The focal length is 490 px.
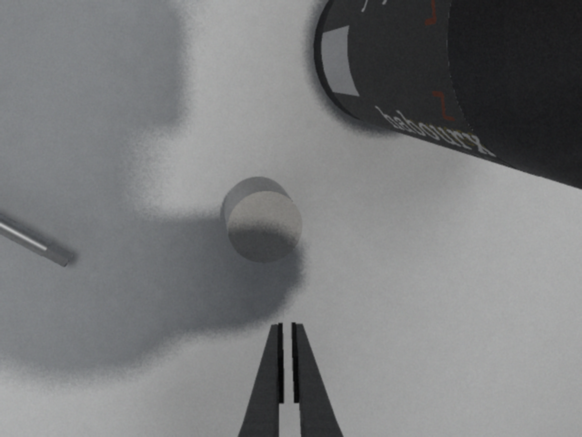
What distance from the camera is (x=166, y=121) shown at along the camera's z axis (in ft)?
0.68

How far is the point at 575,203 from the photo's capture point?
10.07 inches

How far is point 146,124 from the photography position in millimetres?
207

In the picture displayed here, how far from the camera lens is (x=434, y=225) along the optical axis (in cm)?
24.5

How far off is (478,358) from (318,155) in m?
0.15

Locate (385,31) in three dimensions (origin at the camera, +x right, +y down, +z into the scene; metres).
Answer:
(0.025, -0.049, 0.129)

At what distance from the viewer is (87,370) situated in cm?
23.3

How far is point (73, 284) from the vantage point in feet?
0.72

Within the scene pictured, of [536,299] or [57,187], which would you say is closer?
[57,187]

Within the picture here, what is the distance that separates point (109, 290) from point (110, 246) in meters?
0.02

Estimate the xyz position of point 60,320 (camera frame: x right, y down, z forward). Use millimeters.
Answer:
(-105, 47, 224)

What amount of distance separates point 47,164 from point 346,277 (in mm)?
144

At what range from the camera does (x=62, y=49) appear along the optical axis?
0.19 metres

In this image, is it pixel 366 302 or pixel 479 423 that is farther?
pixel 479 423

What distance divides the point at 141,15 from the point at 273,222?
0.319 feet

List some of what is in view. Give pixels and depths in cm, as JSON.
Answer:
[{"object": "cap", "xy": [262, 220], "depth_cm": 19.8}, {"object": "bottle", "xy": [463, 76], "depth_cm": 9.5}]

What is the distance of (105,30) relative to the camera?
0.636ft

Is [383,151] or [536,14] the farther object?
[383,151]
